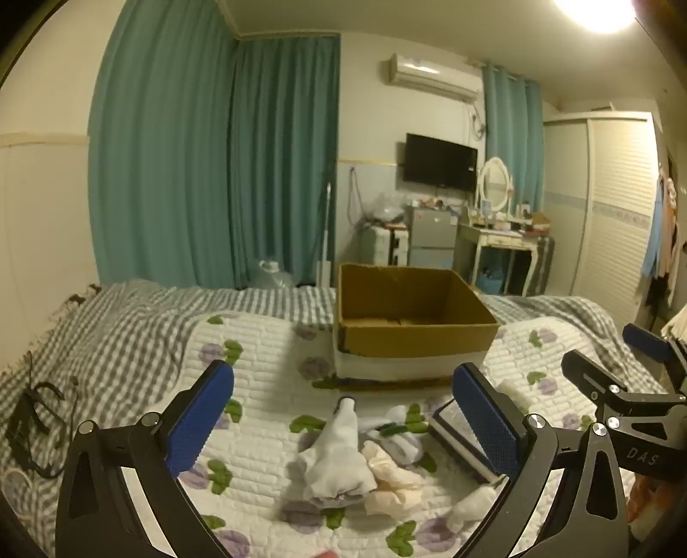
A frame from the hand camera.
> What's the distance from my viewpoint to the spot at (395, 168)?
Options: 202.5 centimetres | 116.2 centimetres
202.5 centimetres
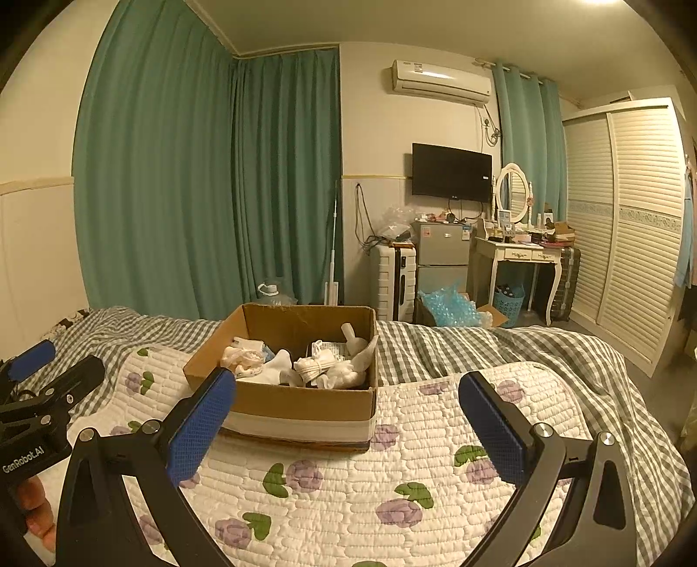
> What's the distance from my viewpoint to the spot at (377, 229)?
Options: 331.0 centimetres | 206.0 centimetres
206.0 centimetres
